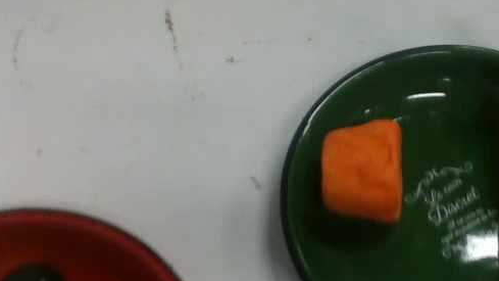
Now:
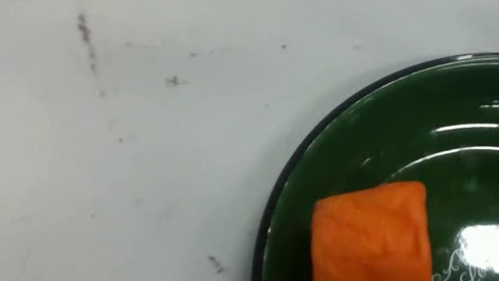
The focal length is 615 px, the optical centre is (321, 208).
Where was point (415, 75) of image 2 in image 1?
[399, 57]
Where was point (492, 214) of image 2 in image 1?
[449, 155]
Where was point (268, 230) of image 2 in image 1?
[293, 154]
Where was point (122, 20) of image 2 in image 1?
[195, 17]
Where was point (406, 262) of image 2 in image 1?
[382, 167]
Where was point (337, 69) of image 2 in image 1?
[346, 56]
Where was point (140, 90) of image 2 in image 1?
[206, 65]
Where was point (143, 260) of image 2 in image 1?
[205, 177]
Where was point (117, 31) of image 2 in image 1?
[192, 24]
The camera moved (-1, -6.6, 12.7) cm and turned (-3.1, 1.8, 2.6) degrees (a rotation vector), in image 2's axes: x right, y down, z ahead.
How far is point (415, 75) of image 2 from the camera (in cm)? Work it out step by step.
Same point in image 1: (399, 57)
Lens distortion: small
Without the rotation = (399, 57) rotated by (3.1, -1.8, -2.6) degrees = (373, 19)
Disparity in y = 19 - 75 = -56 px
Pixels from centre = 19 - 208 = -189 px
Depth = (focal length * move down - pixels from centre * move ahead) / disparity = (615 * (-6.6) - (-189) * 12.7) / (-56) = (-4059 - (-2400.3)) / (-56) = -1658.7 / (-56) = 29.6 cm
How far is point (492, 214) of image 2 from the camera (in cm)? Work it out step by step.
Same point in image 1: (449, 155)
Lens distortion: small
Without the rotation = (449, 155) rotated by (3.1, -1.8, -2.6) degrees = (426, 116)
Disparity in y = 116 - 214 = -98 px
Pixels from centre = 116 - 208 = -92 px
Depth = (focal length * move down - pixels from centre * move ahead) / disparity = (615 * (-6.6) - (-92) * 12.7) / (-98) = (-4059 - (-1168.4)) / (-98) = -2890.6 / (-98) = 29.5 cm
